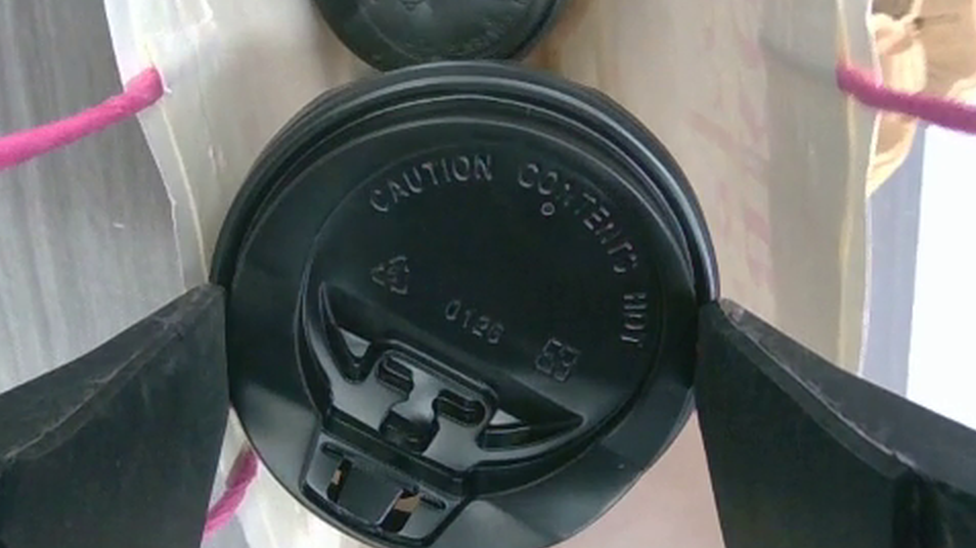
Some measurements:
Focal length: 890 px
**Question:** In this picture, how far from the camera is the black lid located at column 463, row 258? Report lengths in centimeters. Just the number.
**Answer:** 14.1

